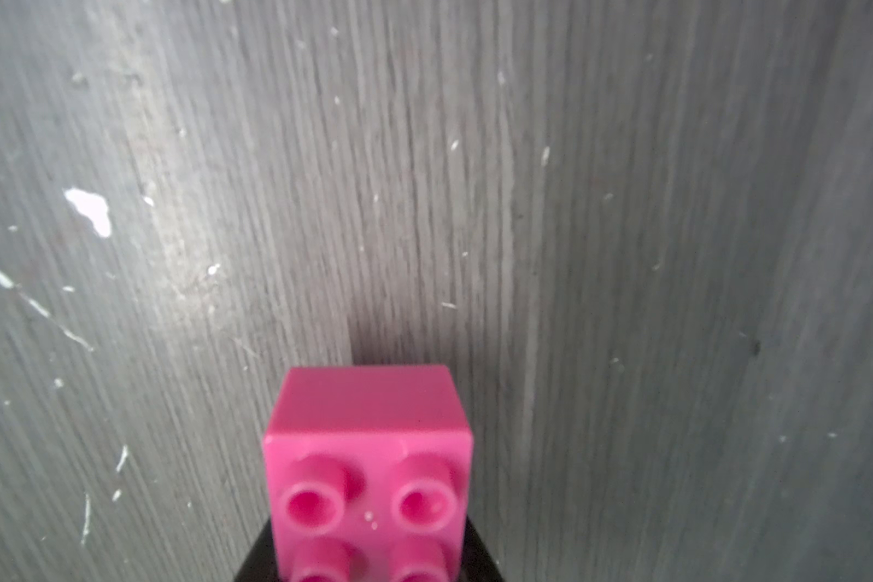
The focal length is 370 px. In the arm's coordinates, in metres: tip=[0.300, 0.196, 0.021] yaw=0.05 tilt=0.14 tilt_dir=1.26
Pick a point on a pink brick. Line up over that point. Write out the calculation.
Pink brick: pixel (367, 440)
Spot straight below the gripper: (384, 471)
Gap right in the picture: about -0.005 m
Gap up in the picture: about 0.040 m
Picture right, in the arm's axes = (cos(yaw), sin(yaw)) = (cos(0.05), sin(0.05)) = (0.999, 0.050)
Picture up, in the arm's axes = (-sin(yaw), cos(yaw)) = (-0.050, 0.999)
Move = gap right * picture right + gap up * picture up = -0.005 * (0.999, 0.050) + 0.040 * (-0.050, 0.999) = (-0.007, 0.040) m
Target = tip + move = (0.300, 0.196) + (-0.007, 0.040) = (0.293, 0.236) m
Length of the move = sqrt((-0.007)^2 + 0.040^2) = 0.041 m
Lined up already (within 0.02 m)? 0.041 >= 0.02, so no
